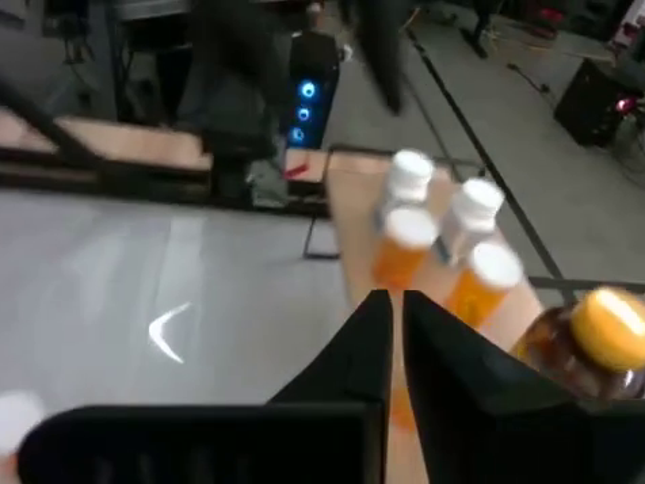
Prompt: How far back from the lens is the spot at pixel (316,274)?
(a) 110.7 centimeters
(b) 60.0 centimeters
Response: (b) 60.0 centimeters

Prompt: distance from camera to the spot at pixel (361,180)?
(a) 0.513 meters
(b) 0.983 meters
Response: (a) 0.513 meters

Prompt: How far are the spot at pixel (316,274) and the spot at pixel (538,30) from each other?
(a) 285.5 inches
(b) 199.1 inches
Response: (b) 199.1 inches

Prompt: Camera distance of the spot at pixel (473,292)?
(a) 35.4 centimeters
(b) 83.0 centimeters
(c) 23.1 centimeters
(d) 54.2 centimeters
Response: (a) 35.4 centimeters

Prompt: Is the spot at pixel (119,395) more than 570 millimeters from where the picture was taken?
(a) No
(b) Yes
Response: (a) No

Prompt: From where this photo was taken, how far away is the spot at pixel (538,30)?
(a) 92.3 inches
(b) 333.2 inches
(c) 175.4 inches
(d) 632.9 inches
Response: (c) 175.4 inches

